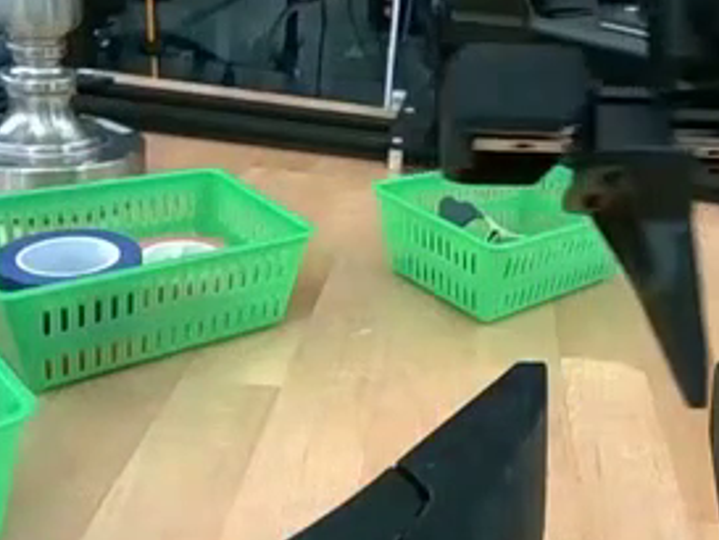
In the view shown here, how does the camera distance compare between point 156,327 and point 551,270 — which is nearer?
point 156,327

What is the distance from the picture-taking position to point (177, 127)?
77.4cm

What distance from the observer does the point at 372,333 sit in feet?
1.59

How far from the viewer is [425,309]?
51.3 cm

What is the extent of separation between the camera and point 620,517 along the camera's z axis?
1.148 feet

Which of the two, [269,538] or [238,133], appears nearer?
[269,538]

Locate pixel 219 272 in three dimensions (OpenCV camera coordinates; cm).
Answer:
(-6.5, 0.1, 44.4)

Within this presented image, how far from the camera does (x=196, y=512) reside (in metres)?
0.35

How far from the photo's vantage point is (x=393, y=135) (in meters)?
0.76

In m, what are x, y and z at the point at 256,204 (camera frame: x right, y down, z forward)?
(-0.056, -0.038, 0.516)

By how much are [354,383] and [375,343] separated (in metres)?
0.04

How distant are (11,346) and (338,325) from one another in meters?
0.16

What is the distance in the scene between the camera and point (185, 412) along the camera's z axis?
410mm

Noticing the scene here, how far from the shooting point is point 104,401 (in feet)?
1.36

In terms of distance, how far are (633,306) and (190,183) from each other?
0.937ft

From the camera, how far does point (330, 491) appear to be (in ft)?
1.19

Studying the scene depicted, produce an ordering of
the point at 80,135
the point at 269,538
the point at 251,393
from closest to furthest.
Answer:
the point at 269,538 < the point at 251,393 < the point at 80,135

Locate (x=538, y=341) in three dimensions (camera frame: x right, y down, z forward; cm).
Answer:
(10.4, 4.1, 48.7)

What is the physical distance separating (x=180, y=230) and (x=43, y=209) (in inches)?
3.22

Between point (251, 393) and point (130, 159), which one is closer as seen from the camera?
point (251, 393)

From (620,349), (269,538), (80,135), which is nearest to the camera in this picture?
(269,538)

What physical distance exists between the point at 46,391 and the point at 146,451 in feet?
0.22

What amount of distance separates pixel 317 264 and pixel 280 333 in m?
0.09
